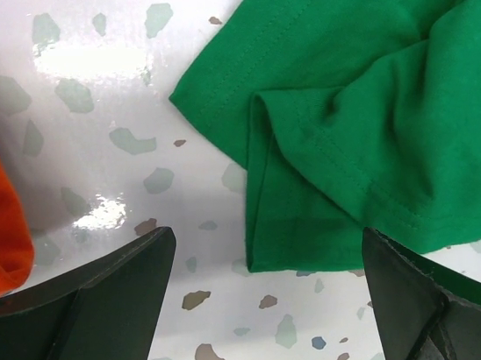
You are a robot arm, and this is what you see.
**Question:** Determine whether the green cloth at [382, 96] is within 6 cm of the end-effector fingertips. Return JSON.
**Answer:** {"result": false}

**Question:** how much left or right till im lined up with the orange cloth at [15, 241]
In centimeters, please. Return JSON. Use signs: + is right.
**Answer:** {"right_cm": -8.7}

